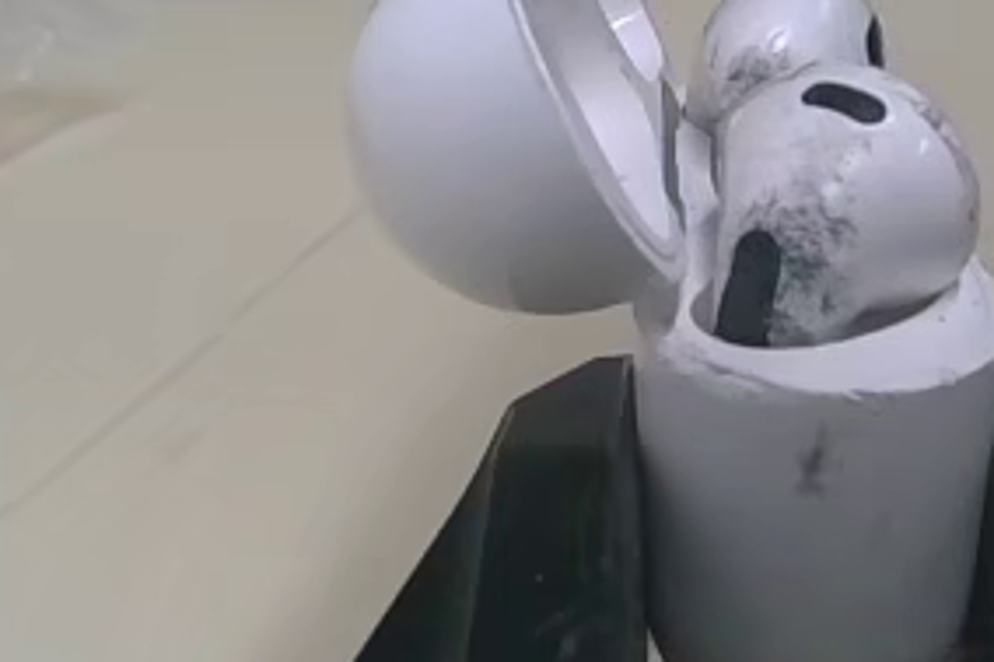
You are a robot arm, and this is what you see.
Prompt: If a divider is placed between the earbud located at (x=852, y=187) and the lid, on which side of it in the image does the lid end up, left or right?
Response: Left

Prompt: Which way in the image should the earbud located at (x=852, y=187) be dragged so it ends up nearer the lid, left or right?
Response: Left

